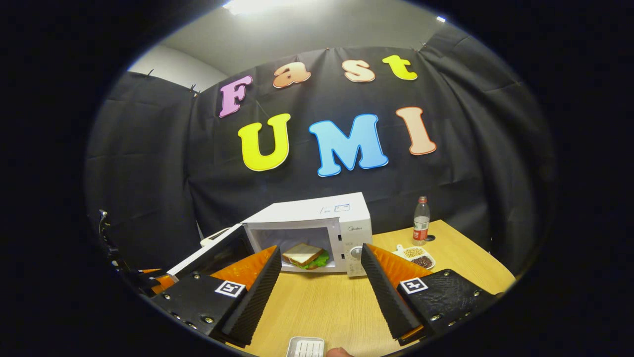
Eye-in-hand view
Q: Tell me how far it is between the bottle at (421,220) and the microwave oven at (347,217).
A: 30.9 cm
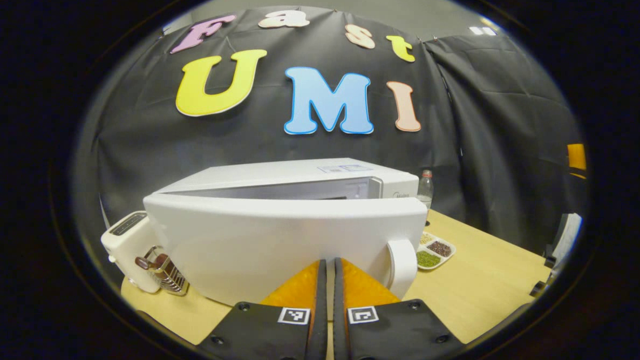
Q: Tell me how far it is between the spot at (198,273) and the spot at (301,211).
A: 16.5 cm
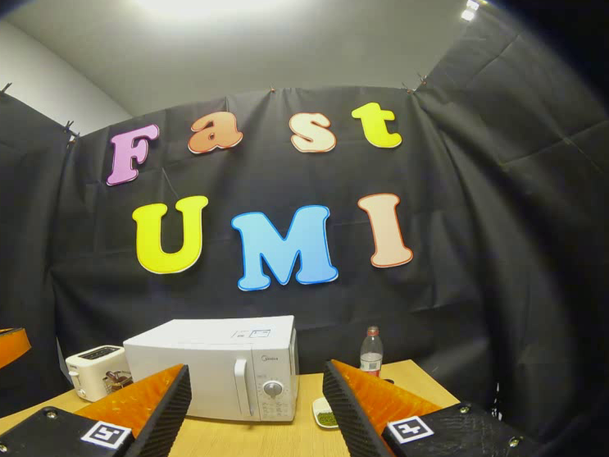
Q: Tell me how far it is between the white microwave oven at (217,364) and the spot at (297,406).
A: 26.0 cm
